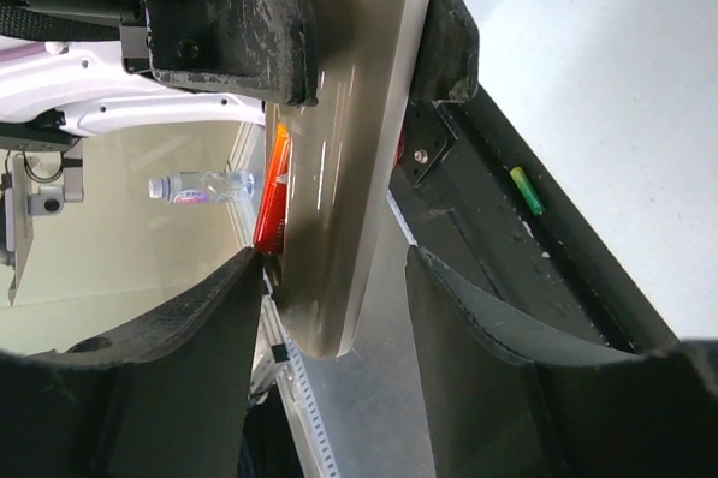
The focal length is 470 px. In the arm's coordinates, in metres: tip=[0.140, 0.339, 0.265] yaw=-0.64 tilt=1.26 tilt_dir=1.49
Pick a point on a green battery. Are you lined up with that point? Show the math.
Green battery: at (523, 185)
Going straight down, the gripper lands at: (699, 233)
Error right in the picture ≈ -0.123 m
Error up in the picture ≈ 0.037 m
Picture right, in the arm's axes = (cos(yaw), sin(yaw)) = (cos(-0.64), sin(-0.64)) = (0.802, -0.597)
Picture up, in the arm's axes = (-sin(yaw), cos(yaw)) = (0.597, 0.802)
Move = error right × picture right + error up × picture up = -0.123 × (0.802, -0.597) + 0.037 × (0.597, 0.802) = (-0.077, 0.103) m
Goal = tip + move = (0.140, 0.339) + (-0.077, 0.103) = (0.063, 0.442) m
Length of the move = √((-0.077)² + 0.103²) = 0.129 m
Lined up (within 0.02 m)? 0.129 ≥ 0.02, so no
